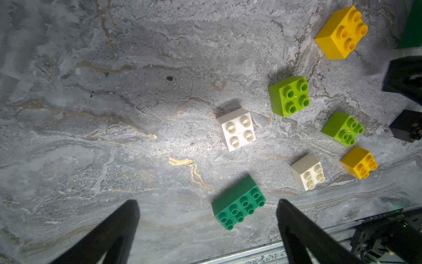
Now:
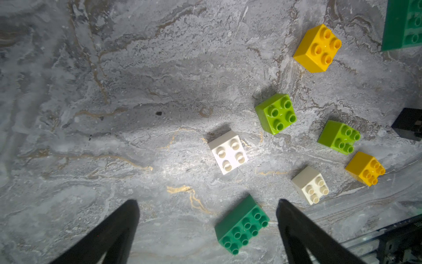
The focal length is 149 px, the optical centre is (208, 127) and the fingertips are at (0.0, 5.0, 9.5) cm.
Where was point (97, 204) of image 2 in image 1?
[94, 167]
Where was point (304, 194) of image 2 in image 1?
[301, 180]
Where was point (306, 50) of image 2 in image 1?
[332, 32]
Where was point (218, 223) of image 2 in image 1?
[215, 199]
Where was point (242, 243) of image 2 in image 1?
[238, 220]
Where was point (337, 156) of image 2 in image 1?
[336, 148]
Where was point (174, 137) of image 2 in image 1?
[182, 107]
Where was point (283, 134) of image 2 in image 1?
[291, 119]
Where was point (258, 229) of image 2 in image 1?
[254, 208]
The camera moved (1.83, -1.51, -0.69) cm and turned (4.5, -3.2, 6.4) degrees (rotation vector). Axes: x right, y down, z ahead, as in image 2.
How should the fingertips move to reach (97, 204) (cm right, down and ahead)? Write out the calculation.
In image 1: (94, 167)
Lens distortion: small, but non-square pixels can throw off triangulation
Depth: about 16.1 cm
Right of the camera: about -12.1 cm
Down from the camera: about 7.9 cm
Offset = (right, down, depth) - fingertips = (-12.1, 7.9, 16.1) - (0.0, 5.0, 9.5) = (-12.1, 2.9, 6.6) cm
Would the fingertips close on that exact spot? no
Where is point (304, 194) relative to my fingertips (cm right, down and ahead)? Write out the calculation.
In image 1: (301, 180)
Lens distortion: small
Corrected for the turn = (301, 180) rotated by (-4.5, 3.2, -6.4) degrees = (323, 184)
Disparity in x = 323 - 304 = 19 px
Pixels from centre = 323 - 208 = 115 px
Depth = (focal length * move right - pixels from centre * move ahead) / disparity = (149 * 1.83 - 115 * (-0.69)) / 19 = (272.67 - (-79.35)) / 19 = 352.02 / 19 = 18.5 cm
Right of the camera: about 11.9 cm
Down from the camera: about 7.9 cm
Offset = (right, down, depth) - fingertips = (11.9, 7.9, 18.5) - (0.0, 5.0, 9.5) = (11.9, 2.9, 9.0) cm
Would the fingertips close on that exact spot? no
